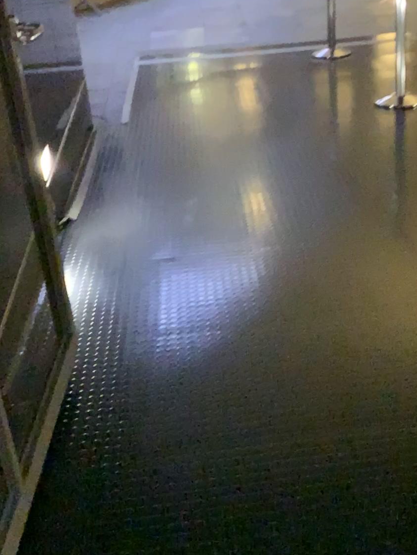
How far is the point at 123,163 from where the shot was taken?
4251 mm

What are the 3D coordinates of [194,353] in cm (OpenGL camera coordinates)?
(-5, -25, -262)

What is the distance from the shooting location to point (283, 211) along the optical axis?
3566mm

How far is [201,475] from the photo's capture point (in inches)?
82.4

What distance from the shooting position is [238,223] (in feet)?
11.5

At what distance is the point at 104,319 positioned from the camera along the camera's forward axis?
9.37ft

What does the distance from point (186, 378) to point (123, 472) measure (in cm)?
44

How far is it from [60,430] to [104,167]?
2200 mm

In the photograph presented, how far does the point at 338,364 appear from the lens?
248 centimetres

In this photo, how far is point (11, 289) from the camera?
6.58ft

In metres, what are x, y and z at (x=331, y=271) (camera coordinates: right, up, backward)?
(0.48, 0.02, -3.03)

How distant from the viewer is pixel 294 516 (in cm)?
194

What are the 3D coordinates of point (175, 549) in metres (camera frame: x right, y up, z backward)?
(-0.07, -0.63, -1.89)

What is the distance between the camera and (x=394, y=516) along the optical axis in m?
1.89
